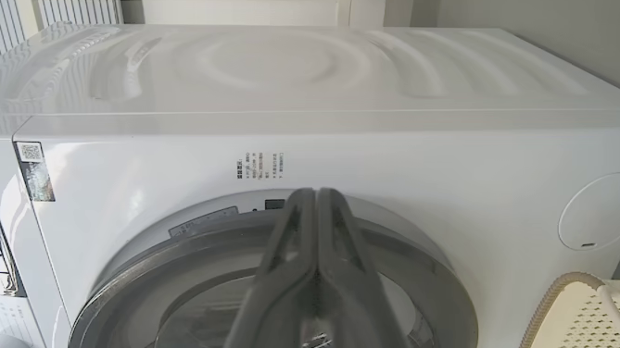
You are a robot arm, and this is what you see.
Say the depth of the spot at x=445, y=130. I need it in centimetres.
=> Approximately 46 centimetres.
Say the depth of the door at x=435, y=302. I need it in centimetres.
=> Approximately 49 centimetres.
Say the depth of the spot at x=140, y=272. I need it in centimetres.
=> Approximately 43 centimetres.
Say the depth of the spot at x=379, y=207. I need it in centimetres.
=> Approximately 48 centimetres.
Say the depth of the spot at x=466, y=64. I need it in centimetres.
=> Approximately 62 centimetres.
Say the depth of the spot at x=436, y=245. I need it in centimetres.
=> Approximately 52 centimetres.
